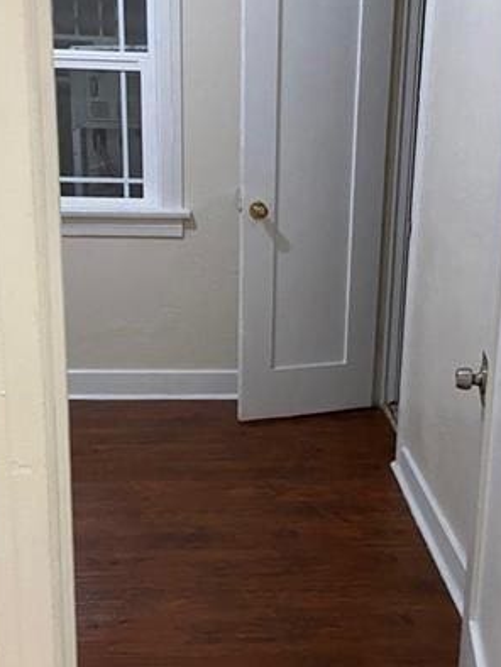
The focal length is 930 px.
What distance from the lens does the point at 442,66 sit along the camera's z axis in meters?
2.90

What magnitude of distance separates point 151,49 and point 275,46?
0.60 meters

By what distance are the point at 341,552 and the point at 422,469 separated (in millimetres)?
445

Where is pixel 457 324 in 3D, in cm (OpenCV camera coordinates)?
(61, -3, 269)

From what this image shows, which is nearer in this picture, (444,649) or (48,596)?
(48,596)

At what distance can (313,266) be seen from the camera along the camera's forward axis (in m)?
3.82

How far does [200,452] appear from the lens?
359 cm

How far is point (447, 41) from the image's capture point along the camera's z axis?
2852 millimetres

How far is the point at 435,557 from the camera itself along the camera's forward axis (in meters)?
2.79

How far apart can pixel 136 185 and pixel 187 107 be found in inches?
16.0

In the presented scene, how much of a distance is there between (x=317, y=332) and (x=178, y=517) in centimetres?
117

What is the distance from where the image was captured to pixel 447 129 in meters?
2.83

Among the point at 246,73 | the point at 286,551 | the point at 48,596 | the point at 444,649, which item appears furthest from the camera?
the point at 246,73

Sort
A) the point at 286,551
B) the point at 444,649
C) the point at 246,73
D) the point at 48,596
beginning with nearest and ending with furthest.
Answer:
the point at 48,596, the point at 444,649, the point at 286,551, the point at 246,73

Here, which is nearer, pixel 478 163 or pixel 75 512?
pixel 478 163

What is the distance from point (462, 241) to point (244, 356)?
1379 millimetres

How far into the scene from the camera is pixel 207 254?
4033 mm

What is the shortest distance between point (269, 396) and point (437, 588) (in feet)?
4.63

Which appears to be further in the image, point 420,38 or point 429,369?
point 420,38

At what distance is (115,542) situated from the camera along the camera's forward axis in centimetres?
288

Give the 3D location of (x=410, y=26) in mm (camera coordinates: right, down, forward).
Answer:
(645, -1233, 3759)

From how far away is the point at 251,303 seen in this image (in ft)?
12.4

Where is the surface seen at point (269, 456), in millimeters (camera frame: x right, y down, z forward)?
(76, 475, 3569)
